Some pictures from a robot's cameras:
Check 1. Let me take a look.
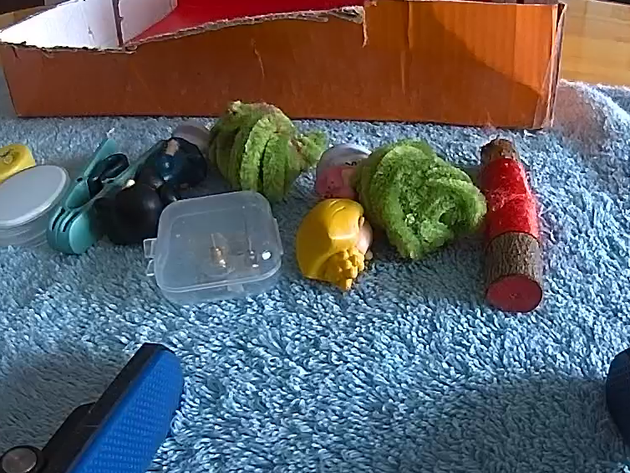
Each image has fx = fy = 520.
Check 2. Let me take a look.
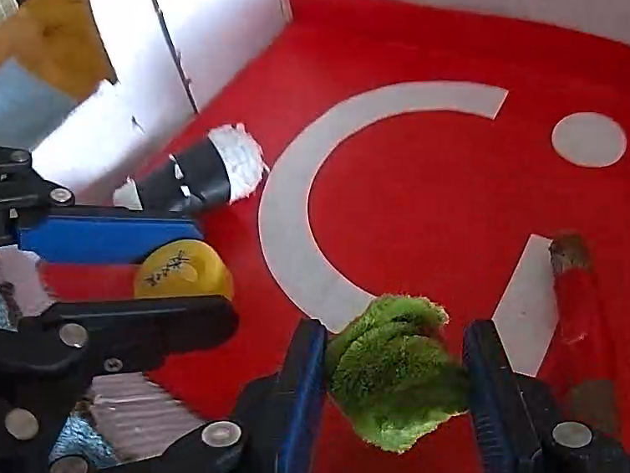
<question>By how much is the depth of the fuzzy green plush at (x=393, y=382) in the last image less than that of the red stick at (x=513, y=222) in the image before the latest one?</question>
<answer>3.1 centimetres</answer>
